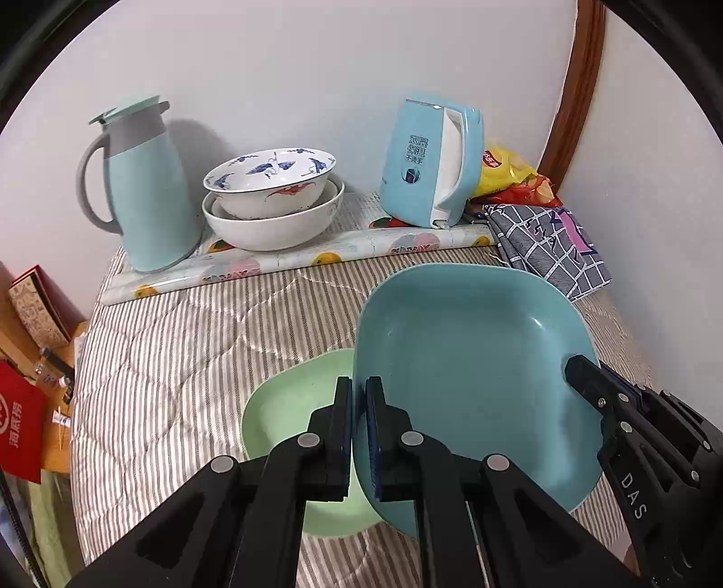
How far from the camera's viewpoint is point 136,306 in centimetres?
28.5

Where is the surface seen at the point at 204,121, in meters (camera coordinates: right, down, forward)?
(-0.236, -0.297, 0.303)

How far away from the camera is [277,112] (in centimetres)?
33.8

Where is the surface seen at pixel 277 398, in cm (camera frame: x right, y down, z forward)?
(-6.8, 7.2, 22.3)

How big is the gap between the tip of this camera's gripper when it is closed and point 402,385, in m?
0.025

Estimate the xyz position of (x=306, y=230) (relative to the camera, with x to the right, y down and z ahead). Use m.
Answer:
(-0.060, -0.099, 0.315)

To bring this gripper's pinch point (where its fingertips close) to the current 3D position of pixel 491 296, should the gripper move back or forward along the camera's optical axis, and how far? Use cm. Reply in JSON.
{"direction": "forward", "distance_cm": 2.8}

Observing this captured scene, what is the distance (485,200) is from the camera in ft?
1.503

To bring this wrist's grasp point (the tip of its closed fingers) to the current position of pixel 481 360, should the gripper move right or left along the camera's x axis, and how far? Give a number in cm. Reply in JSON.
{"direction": "right", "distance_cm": 7.2}

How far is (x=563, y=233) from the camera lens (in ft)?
1.281

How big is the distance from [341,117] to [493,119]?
1.085 feet

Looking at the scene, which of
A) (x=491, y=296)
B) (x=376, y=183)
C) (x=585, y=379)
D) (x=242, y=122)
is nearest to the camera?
(x=585, y=379)

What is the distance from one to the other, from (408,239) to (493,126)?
383mm

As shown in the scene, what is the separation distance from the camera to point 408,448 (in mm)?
72

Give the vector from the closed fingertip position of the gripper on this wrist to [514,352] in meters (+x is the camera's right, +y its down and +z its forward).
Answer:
(0.097, -0.011, 0.020)

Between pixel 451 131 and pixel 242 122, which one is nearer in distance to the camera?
pixel 451 131

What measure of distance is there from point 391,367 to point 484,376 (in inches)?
2.18

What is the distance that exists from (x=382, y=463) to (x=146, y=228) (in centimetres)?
37.8

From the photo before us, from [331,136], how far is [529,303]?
410 mm

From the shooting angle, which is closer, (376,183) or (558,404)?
(558,404)

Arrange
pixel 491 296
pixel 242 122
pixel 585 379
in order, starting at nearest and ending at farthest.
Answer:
pixel 585 379 < pixel 491 296 < pixel 242 122

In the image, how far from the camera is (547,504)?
1.78 inches

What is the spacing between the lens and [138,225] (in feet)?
0.859

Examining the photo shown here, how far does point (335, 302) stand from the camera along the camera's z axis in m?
0.319

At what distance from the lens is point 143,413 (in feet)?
0.689

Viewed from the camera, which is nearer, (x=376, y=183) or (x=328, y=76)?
(x=328, y=76)
